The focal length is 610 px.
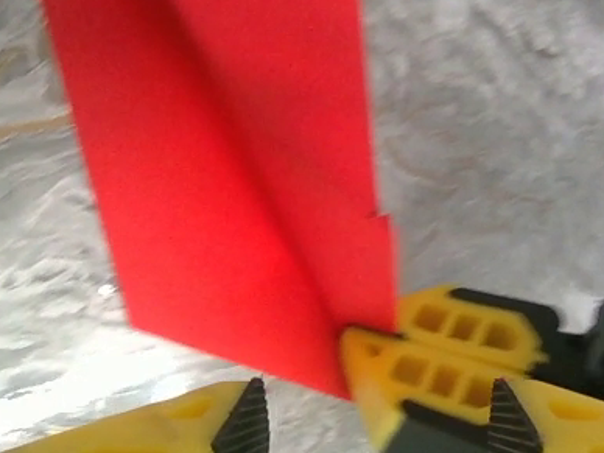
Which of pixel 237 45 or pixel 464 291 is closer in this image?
pixel 237 45

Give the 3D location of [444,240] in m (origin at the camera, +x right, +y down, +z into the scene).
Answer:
(0.060, 0.006, 0.253)

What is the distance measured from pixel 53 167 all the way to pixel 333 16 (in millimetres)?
91

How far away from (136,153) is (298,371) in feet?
0.302

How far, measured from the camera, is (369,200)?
0.202 meters

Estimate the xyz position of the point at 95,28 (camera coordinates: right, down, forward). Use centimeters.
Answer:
(-4.7, -4.5, 14.2)

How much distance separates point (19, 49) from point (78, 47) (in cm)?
1.2

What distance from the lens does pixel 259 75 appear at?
0.556 feet

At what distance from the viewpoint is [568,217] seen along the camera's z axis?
1.090ft

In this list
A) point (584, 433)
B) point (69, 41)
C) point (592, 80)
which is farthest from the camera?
point (592, 80)

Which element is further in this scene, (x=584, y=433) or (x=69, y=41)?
(x=69, y=41)

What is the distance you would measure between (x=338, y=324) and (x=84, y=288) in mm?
88

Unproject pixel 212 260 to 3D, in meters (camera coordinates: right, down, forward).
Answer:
(-0.024, 0.009, 0.175)

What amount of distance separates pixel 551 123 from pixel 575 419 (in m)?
0.258

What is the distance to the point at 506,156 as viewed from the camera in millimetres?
276

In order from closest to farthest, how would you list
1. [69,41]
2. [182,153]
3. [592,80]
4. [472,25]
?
[69,41], [182,153], [472,25], [592,80]

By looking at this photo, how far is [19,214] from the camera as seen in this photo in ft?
0.463

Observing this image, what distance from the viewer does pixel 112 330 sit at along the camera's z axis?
16.1 centimetres

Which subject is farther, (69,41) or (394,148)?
(394,148)

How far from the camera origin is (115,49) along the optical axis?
0.146 metres

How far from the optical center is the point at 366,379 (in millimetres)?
198

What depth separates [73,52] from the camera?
0.140 meters

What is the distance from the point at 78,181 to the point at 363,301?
0.099 metres
